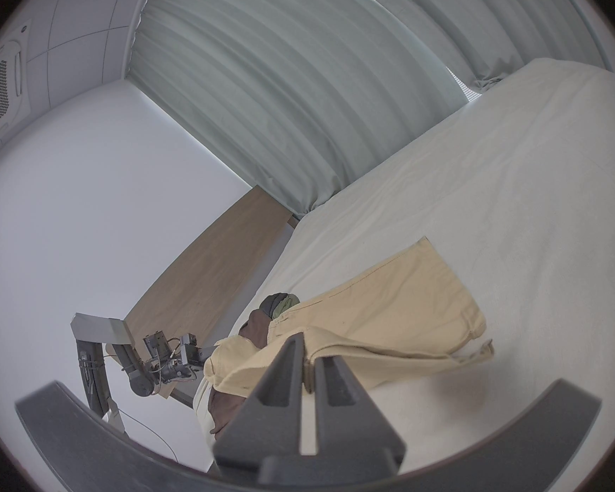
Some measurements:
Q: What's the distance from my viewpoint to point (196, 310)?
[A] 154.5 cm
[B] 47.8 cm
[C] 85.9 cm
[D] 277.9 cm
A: [C]
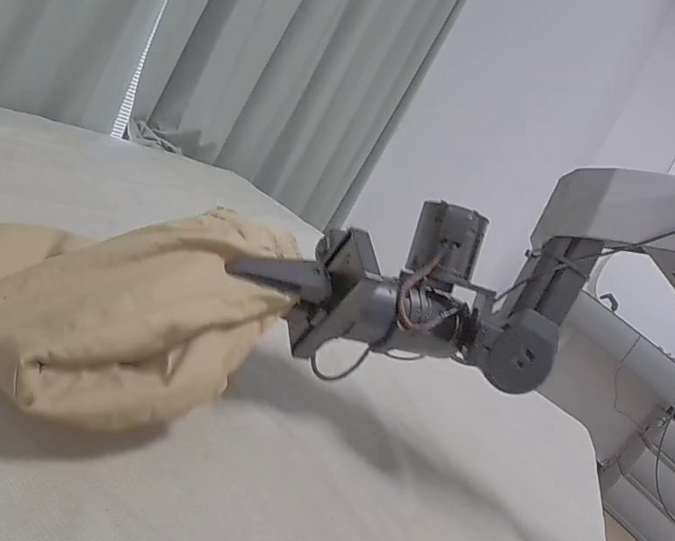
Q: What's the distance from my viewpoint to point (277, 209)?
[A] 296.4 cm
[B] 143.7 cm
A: [B]
